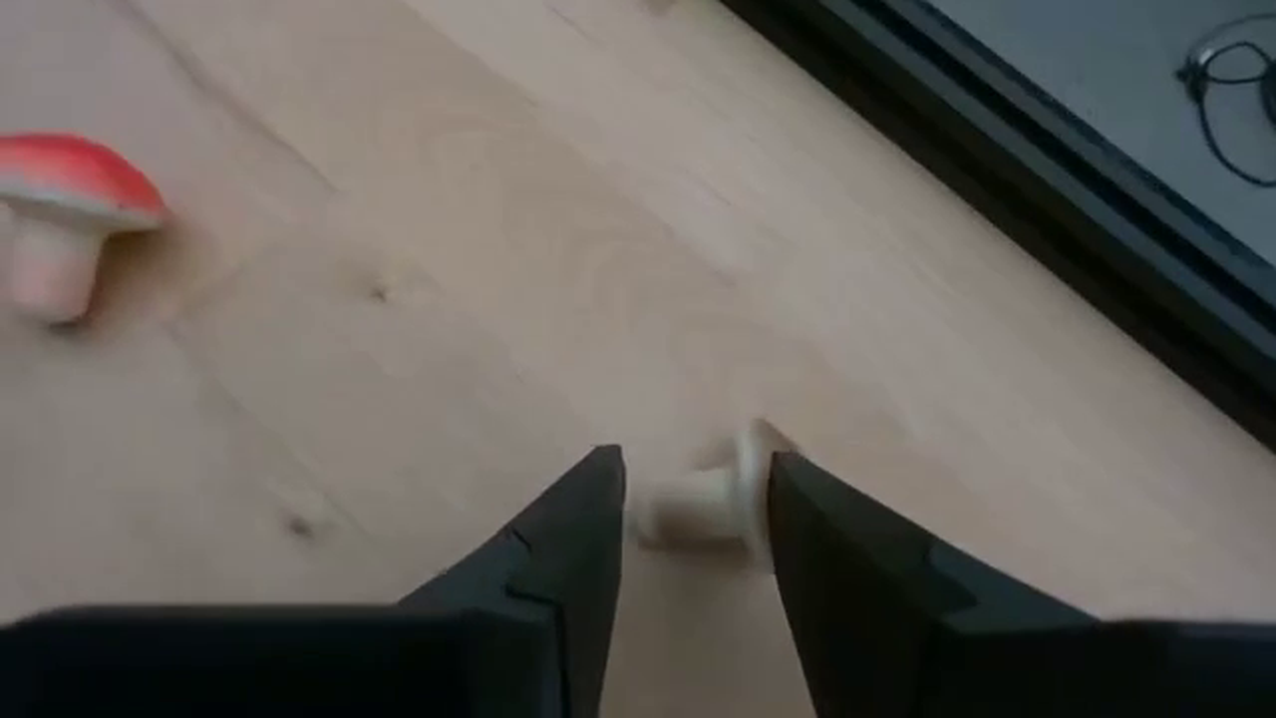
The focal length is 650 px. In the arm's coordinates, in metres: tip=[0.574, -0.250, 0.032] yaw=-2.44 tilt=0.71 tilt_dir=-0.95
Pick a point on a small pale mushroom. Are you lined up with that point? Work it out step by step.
Small pale mushroom: pixel (696, 505)
Going straight down, the gripper lands at: (686, 497)
Offset right in the image ≈ 0.002 m
Offset up in the image ≈ -0.002 m
Image right, in the arm's axes = (cos(yaw), sin(yaw)) = (cos(-2.44), sin(-2.44)) = (-0.764, -0.645)
Image up, in the arm's axes = (-sin(yaw), cos(yaw)) = (0.645, -0.764)
Move = offset right * image right + offset up * image up = 0.002 * (-0.764, -0.645) + (-0.002) * (0.645, -0.764) = (-0.003, 0.000) m
New position = tip + move = (0.574, -0.250) + (-0.003, 0.000) = (0.571, -0.250) m
Distance to move = sqrt((-0.003)^2 + 0.000^2) = 0.003 m
Lined up (within 0.02 m)? 0.003 < 0.02, so yes
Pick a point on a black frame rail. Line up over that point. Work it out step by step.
Black frame rail: pixel (1037, 180)
Going straight down, the gripper lands at: (686, 497)
Offset right in the image ≈ 0.086 m
Offset up in the image ≈ 0.075 m
Image right, in the arm's axes = (cos(yaw), sin(yaw)) = (cos(-2.44), sin(-2.44)) = (-0.764, -0.645)
Image up, in the arm's axes = (-sin(yaw), cos(yaw)) = (0.645, -0.764)
Move = offset right * image right + offset up * image up = 0.086 * (-0.764, -0.645) + 0.075 * (0.645, -0.764) = (-0.017, -0.113) m
New position = tip + move = (0.574, -0.250) + (-0.017, -0.113) = (0.557, -0.363) m
Distance to move = sqrt((-0.017)^2 + (-0.113)^2) = 0.114 m
Already lined up (within 0.02 m)? 0.114 >= 0.02, so no
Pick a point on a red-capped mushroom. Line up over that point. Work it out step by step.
Red-capped mushroom: pixel (58, 216)
Going straight down, the gripper lands at: (686, 497)
Offset right in the image ≈ -0.123 m
Offset up in the image ≈ 0.048 m
Image right, in the arm's axes = (cos(yaw), sin(yaw)) = (cos(-2.44), sin(-2.44)) = (-0.764, -0.645)
Image up, in the arm's axes = (-sin(yaw), cos(yaw)) = (0.645, -0.764)
Move = offset right * image right + offset up * image up = -0.123 * (-0.764, -0.645) + 0.048 * (0.645, -0.764) = (0.125, 0.043) m
New position = tip + move = (0.574, -0.250) + (0.125, 0.043) = (0.699, -0.207) m
Distance to move = sqrt(0.125^2 + 0.043^2) = 0.132 m
Already lined up (within 0.02 m)? 0.132 >= 0.02, so no
